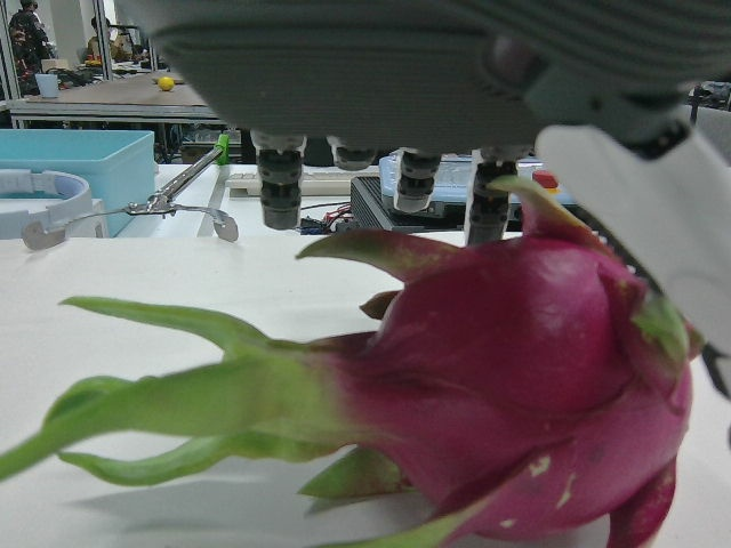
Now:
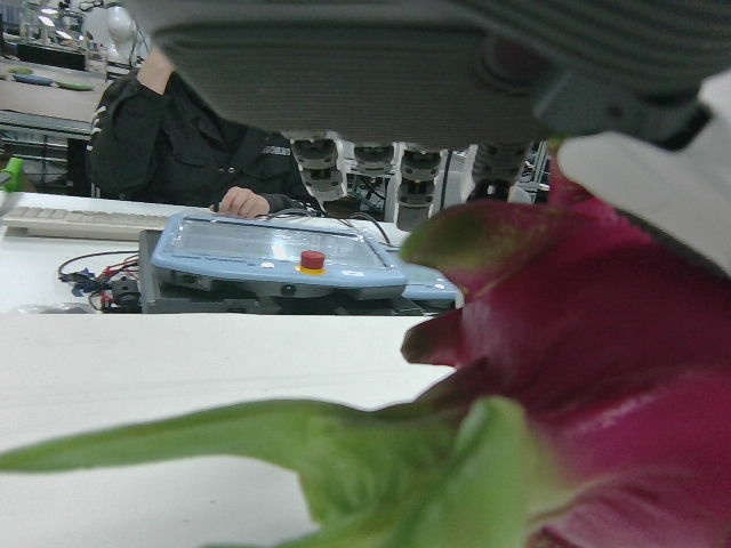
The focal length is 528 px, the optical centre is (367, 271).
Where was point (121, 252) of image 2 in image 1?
[330, 204]
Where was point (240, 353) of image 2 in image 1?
hidden
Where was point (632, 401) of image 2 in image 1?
moved
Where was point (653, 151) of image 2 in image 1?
moved
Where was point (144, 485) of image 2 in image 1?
hidden
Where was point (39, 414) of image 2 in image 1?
[345, 308]
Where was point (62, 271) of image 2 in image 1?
hidden
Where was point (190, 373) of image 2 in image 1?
hidden
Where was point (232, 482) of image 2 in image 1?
hidden
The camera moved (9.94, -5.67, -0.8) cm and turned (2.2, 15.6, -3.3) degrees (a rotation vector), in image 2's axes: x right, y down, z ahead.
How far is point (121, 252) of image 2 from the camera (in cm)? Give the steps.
In image 1: (330, 204)
Lens distortion: small
With the camera's turn undone = (330, 204) rotated by (-2.2, -15.6, 3.3) degrees = (183, 215)
Parallax in x = 183 - 121 = 62 px
Pixels from centre = 183 - 367 = -184 px
Depth = (focal length * move right - pixels from centre * move ahead) / parallax = (528 * 9.94 - (-184) * (-0.8)) / 62 = (5248.32 - 147.2) / 62 = 5101.12 / 62 = 82.3 cm
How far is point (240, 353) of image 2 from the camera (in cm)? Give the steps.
In image 1: hidden, so can't triangulate
Depth: about 44.2 cm
